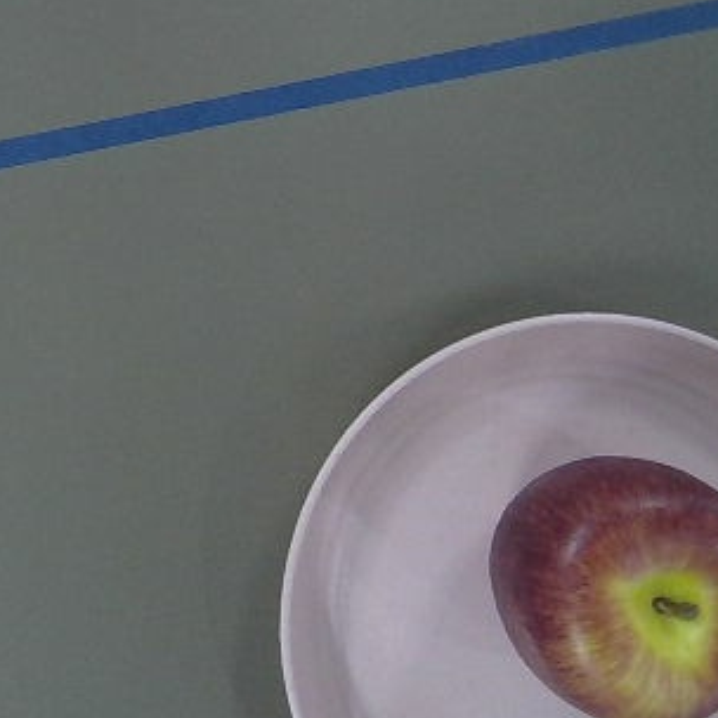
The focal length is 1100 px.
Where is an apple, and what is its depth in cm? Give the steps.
Position in the image: (634, 584)
Opposite edges: (574, 705), (689, 475)
Apparent span = sqrt((689 - 574)^2 + (705 - 475)^2) = 257 px
Actual span: about 7.2 cm
Distance = focal length * actual span / apparent span = 1100 * 7.2 / 257 = 30.8 cm
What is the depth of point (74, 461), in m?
0.381
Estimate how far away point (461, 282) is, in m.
0.384
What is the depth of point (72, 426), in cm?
38.2
